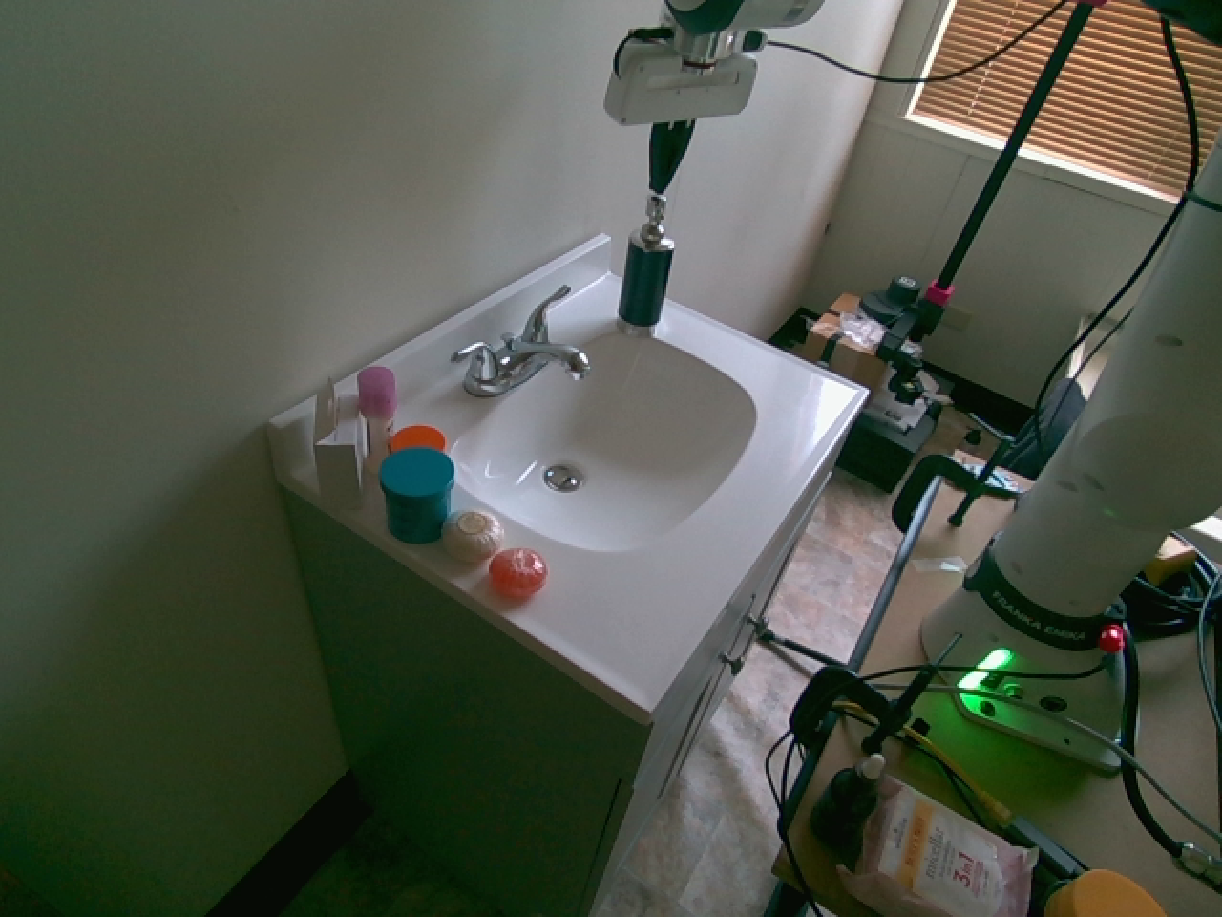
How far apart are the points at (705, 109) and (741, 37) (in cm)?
8.8
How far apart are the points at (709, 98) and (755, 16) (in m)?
0.190
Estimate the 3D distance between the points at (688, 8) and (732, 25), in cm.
4.8
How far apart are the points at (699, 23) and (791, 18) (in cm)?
11.1
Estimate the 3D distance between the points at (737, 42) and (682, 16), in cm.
17.1
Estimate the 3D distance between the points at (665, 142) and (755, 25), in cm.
20.3
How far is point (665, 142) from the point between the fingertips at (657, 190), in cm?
7.2
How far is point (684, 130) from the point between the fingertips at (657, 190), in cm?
8.2
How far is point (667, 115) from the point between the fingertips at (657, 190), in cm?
11.1
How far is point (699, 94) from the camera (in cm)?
88.2
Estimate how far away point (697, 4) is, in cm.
67.7
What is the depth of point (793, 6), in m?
0.722
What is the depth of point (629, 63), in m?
0.810
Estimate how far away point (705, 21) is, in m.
0.688
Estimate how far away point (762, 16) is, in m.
0.712
